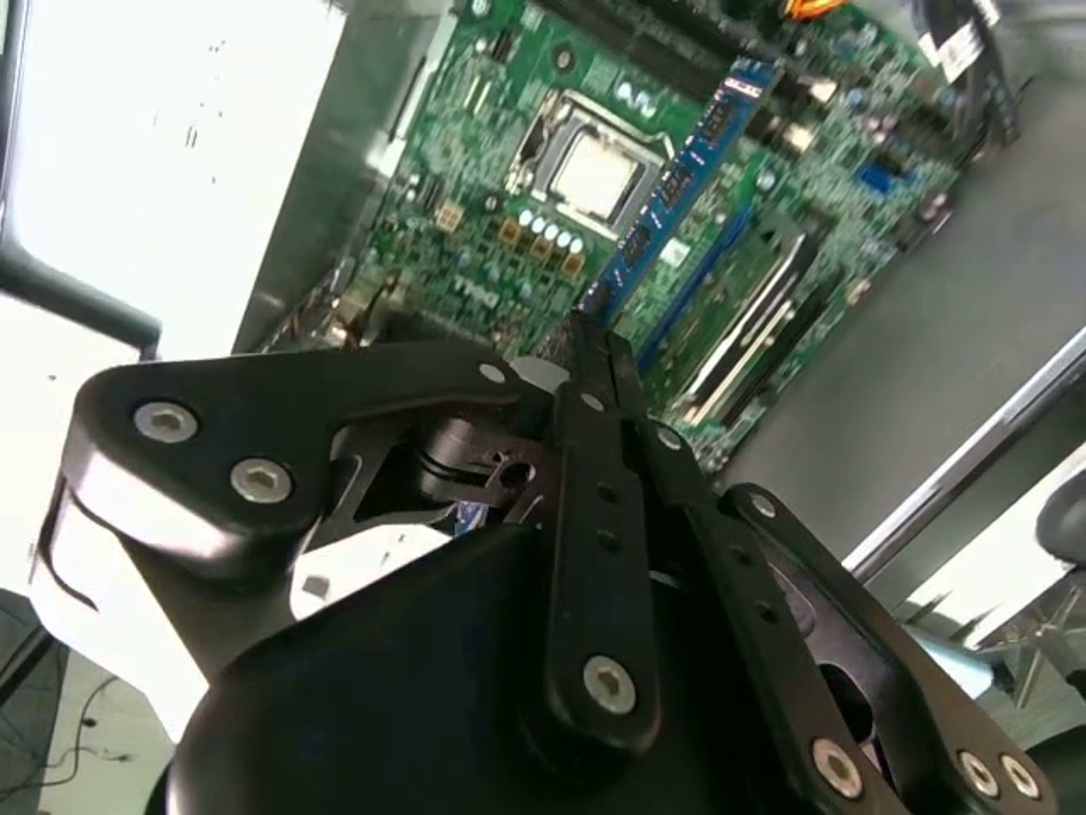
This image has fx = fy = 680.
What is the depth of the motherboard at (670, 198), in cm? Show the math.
Physical span: about 24.8 cm
Edge pixels: (418, 107), (875, 273)
Apparent span = sqrt((875 - 418)^2 + (273 - 107)^2) = 486 px
Distance = focal length * physical span / apparent span = 680 * 24.8 / 486 = 34.7 cm
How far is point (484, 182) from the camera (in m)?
0.338
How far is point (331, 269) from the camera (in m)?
0.354
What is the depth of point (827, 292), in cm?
35.3
